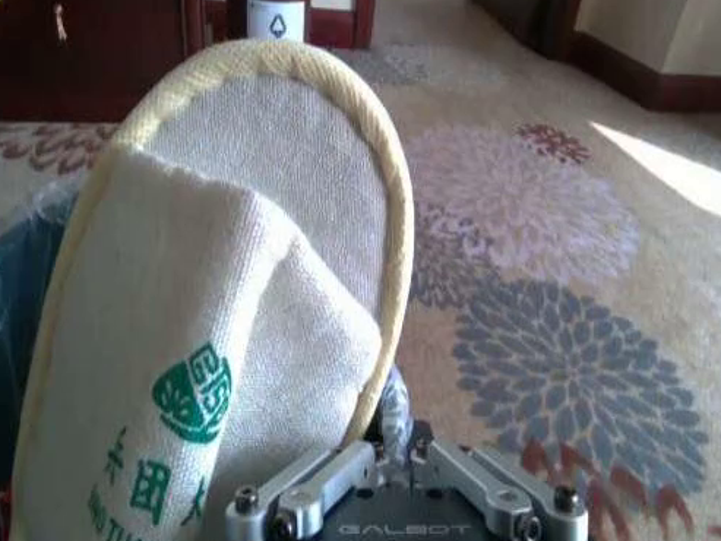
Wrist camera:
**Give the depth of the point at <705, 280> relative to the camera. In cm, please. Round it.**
Somewhere near 92cm.

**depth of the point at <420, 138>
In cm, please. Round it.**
Roughly 120cm from the viewpoint.

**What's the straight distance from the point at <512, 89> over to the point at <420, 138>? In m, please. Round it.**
0.52m

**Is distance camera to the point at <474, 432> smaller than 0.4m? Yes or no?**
No

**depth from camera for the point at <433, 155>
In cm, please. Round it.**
About 114cm from the camera.

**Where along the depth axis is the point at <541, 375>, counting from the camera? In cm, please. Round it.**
Maybe 69cm.

